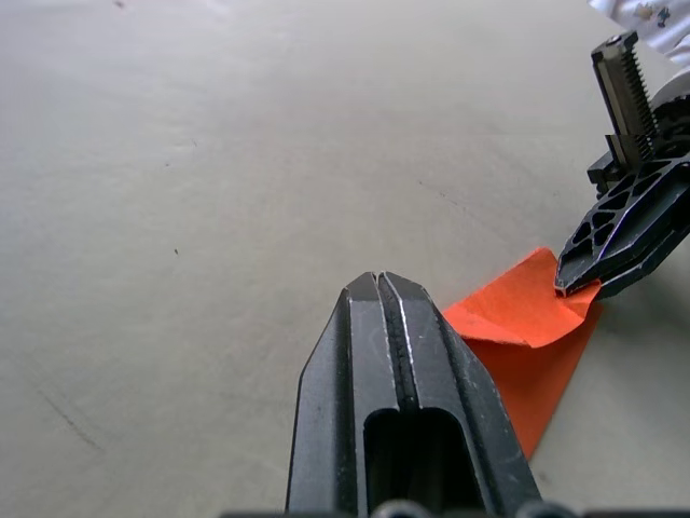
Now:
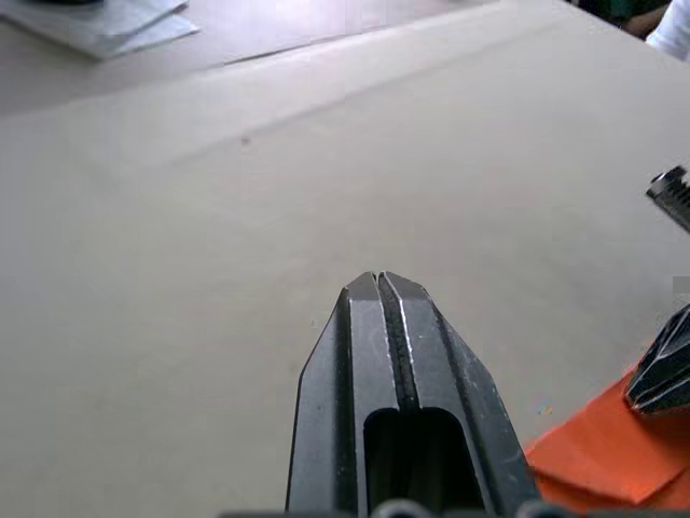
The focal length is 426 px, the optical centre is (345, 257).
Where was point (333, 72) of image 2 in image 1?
out of view
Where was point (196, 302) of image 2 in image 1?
[67, 190]
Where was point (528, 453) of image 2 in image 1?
hidden
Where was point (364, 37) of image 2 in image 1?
out of view
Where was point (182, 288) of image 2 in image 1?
[49, 176]
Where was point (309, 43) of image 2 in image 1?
out of view
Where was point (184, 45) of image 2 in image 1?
out of view
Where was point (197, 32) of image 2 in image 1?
out of view
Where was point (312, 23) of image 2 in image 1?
out of view
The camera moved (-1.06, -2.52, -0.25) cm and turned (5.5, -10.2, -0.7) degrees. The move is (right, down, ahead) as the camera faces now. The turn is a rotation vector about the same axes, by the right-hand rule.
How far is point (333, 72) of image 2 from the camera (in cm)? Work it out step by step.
In image 1: out of view, so can't triangulate
Depth ≈ 30.1 cm
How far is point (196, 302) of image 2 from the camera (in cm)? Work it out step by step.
In image 1: (67, 190)
Lens distortion: small
Without the rotation = (67, 190) rotated by (-5.5, 10.2, 0.7) degrees = (167, 233)
Parallax in y = 233 − 302 = -69 px
Pixels from centre = 233 − 257 = -24 px
Depth = (focal length × move down − pixels from centre × move ahead) ÷ parallax = (426 × (-2.52) − (-24) × (-0.25)) ÷ (-69) = (-1073.52 − 6) ÷ (-69) = -1079.52 ÷ (-69) = 15.6 cm
